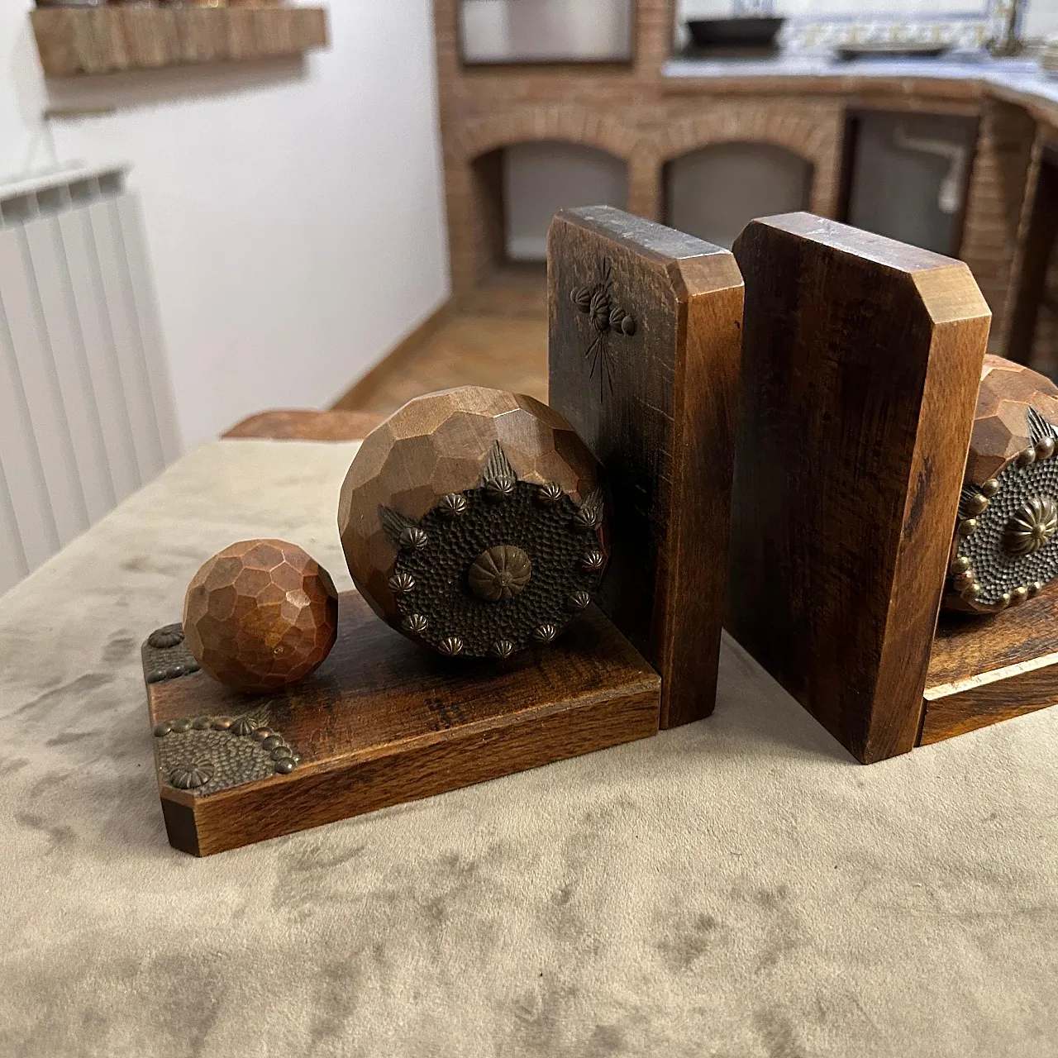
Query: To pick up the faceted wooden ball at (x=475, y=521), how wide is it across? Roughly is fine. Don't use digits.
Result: eight centimetres
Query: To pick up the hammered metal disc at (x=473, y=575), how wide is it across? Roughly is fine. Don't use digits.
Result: six centimetres
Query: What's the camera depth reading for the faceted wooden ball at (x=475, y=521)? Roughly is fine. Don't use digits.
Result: forty-four centimetres
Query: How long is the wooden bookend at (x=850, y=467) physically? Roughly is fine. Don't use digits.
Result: fifteen centimetres
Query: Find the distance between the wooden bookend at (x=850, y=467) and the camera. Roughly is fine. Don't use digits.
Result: forty-four centimetres
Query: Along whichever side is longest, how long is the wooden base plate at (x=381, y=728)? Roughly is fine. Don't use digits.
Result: fifteen centimetres
